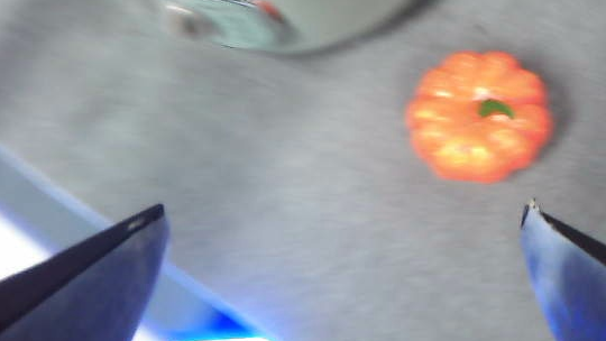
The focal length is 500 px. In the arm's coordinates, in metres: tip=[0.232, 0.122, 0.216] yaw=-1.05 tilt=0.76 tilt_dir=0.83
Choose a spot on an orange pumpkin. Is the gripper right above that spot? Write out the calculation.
Orange pumpkin: pixel (478, 116)
Going straight down, the gripper lands at: (433, 268)
Offset right in the picture ≈ 0.036 m
Offset up in the picture ≈ 0.081 m
Picture right, in the arm's axes = (cos(yaw), sin(yaw)) = (cos(-1.05), sin(-1.05)) = (0.498, -0.867)
Picture up, in the arm's axes = (-sin(yaw), cos(yaw)) = (0.867, 0.498)
Move = offset right · picture right + offset up · picture up = 0.036 · (0.498, -0.867) + 0.081 · (0.867, 0.498) = (0.088, 0.009) m
Goal = tip + move = (0.232, 0.122) + (0.088, 0.009) = (0.320, 0.131) m
Distance to move = √(0.088² + 0.009²) = 0.088 m
Lined up (within 0.02 m)? 0.088 ≥ 0.02, so no
